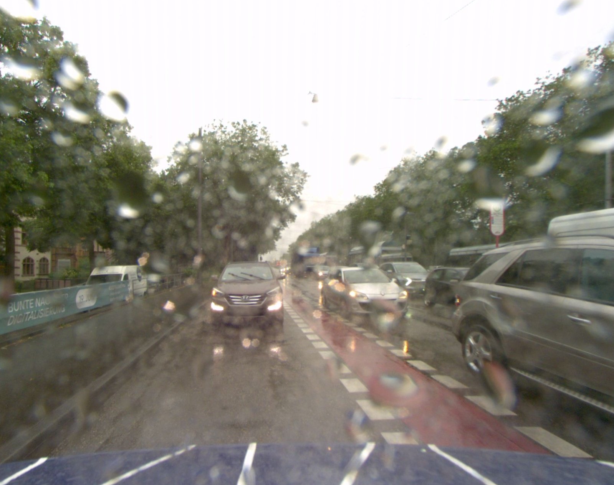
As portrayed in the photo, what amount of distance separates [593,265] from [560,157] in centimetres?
4601

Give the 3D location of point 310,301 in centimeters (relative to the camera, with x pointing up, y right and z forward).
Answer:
(-267, 1, 1569)

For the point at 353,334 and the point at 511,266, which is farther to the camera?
the point at 353,334

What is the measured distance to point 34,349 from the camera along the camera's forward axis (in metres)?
6.05

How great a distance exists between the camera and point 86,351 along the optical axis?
580 cm

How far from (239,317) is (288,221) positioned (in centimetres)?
4163

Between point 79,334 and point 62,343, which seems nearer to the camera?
point 62,343

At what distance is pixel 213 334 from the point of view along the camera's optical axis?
773 centimetres

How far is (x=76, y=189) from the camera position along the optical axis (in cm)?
1901

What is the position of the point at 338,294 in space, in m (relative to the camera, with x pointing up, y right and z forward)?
(-1.59, 0.84, 10.80)

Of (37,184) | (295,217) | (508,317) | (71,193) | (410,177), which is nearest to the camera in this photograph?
(508,317)

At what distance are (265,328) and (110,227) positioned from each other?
24777 mm

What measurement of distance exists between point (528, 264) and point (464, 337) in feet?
4.42

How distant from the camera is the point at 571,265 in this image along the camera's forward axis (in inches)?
152

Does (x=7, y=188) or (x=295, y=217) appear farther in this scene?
(x=295, y=217)

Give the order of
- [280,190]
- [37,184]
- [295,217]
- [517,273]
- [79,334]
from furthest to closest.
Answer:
1. [295,217]
2. [280,190]
3. [37,184]
4. [79,334]
5. [517,273]

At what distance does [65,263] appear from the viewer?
145 feet

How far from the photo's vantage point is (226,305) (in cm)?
798

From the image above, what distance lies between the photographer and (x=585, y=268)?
367 centimetres

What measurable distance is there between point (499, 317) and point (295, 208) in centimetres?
4610

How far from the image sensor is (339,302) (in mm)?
10630

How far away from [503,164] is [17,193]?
42.1 meters

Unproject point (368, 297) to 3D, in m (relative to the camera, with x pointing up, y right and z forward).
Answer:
(-1.50, 1.53, 9.67)
